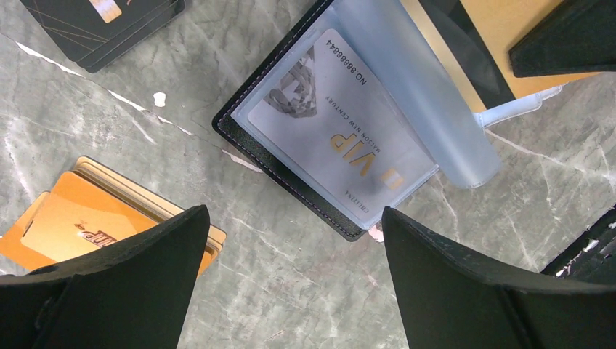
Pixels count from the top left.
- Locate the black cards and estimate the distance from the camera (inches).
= (108,25), 5.0 inches
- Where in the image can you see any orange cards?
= (80,225)
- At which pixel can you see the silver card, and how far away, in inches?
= (334,124), 5.9 inches
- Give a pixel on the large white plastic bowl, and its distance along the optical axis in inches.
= not in this picture
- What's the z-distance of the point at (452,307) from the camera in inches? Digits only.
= 3.1
